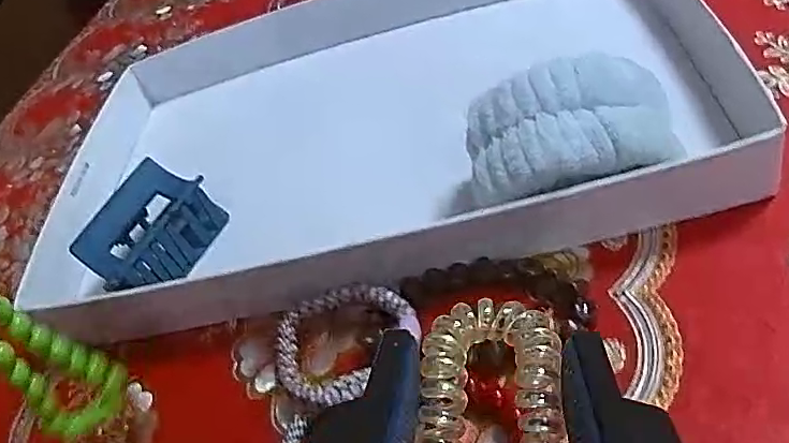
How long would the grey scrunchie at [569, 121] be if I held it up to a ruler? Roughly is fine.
My estimate is 8 cm.
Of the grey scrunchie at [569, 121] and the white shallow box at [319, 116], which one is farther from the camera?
The white shallow box is further away.
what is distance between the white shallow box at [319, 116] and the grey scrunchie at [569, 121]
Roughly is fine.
About 17 cm, straight-line.
